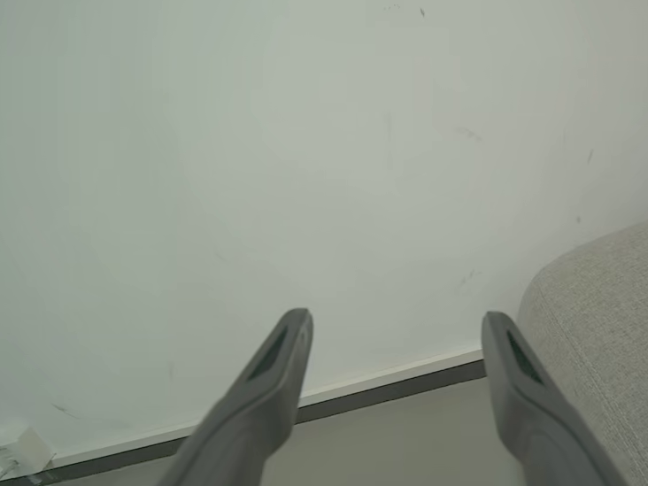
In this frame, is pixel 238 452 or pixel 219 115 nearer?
pixel 238 452

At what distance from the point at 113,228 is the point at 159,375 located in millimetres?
296

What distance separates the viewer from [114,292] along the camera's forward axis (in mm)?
804

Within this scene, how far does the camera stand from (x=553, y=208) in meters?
0.622

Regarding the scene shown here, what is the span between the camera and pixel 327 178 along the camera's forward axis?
0.666 metres

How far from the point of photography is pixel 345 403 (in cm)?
82.0

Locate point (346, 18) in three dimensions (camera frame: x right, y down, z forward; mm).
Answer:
(31, -286, 586)

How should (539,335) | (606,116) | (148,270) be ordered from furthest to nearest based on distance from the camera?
(148,270)
(606,116)
(539,335)

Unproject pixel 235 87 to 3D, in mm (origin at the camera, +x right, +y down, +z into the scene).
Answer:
(-116, -210, 643)

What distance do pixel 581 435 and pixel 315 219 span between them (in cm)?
63.8

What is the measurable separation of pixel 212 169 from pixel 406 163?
28.8 cm

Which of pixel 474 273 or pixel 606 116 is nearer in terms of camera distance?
pixel 606 116

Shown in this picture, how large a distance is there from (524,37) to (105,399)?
0.973 metres

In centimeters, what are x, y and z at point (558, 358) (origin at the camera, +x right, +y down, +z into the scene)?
(19.1, 9.4, 31.9)

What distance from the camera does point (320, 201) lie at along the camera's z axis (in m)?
0.682

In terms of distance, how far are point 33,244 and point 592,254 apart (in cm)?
83.8

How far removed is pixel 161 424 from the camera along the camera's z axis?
914 mm

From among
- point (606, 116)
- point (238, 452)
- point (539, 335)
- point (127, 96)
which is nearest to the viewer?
point (238, 452)

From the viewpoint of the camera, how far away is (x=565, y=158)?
593mm

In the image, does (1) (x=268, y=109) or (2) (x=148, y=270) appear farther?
(2) (x=148, y=270)

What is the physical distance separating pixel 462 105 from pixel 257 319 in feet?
1.589

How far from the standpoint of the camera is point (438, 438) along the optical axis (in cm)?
67.5

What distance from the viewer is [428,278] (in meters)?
0.699
